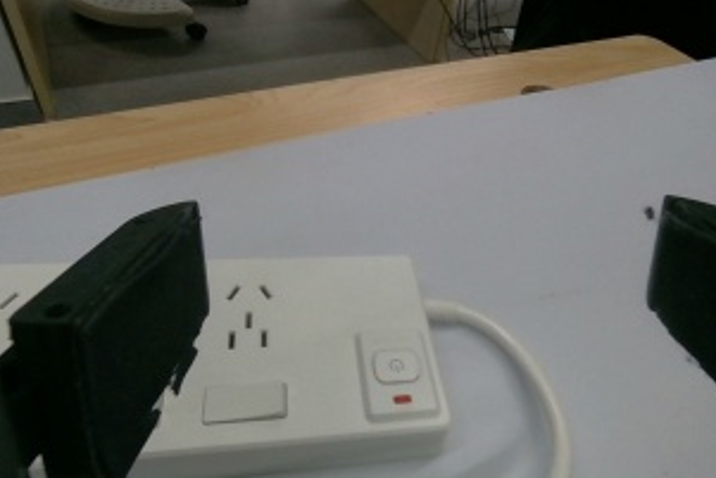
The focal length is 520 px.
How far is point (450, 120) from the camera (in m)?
0.396
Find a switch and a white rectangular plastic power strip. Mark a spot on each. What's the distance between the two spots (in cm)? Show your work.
Switch: pixel (239, 403), depth ~ 18.7 cm
White rectangular plastic power strip: pixel (312, 391), depth ~ 19.6 cm
Offset across the image ~ 2.6 cm
Depth offset = 19.6 - 18.7 = 0.9 cm
Straight-line distance = sqrt(offset across the image**2 + depth offset**2) = sqrt(2.6**2 + 0.9**2) = 2.8 cm
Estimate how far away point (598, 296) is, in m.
0.282
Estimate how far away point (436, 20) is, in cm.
168.6
